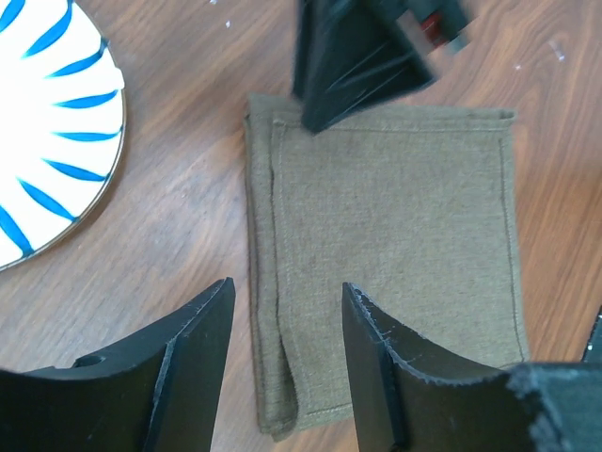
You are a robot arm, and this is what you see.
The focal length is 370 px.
> How far is the point at 176,431 from me, looking through this camera?
[A] 0.05m
[B] 0.02m
[C] 0.08m
[D] 0.03m
[C] 0.08m
> Ranking the point at 21,297 and the point at 332,228 by distance from the camera, which comes out farther?
[A] the point at 21,297
[B] the point at 332,228
[B] the point at 332,228
> farther from camera: the point at 356,27 or the point at 272,288?
[A] the point at 272,288
[B] the point at 356,27
[A] the point at 272,288
> What is the direct line distance between the point at 332,228 and the point at 356,27?
[A] 0.15m
[B] 0.07m
[A] 0.15m
> i need the depth for the point at 354,20
[A] 0.16m
[B] 0.11m
[A] 0.16m
